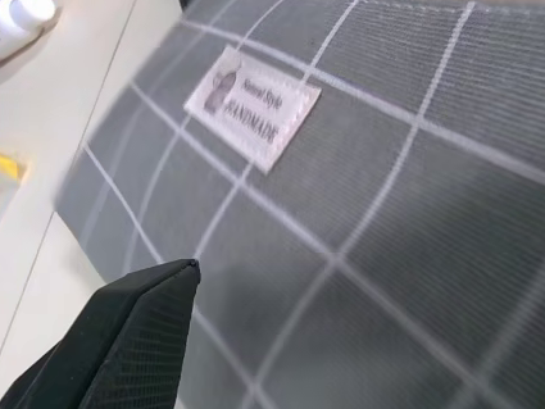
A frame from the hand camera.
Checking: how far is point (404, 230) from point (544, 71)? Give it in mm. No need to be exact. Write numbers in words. thirty-six millimetres
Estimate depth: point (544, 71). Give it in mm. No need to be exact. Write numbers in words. eighty-three millimetres
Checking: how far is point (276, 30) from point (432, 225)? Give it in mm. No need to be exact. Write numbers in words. ninety millimetres
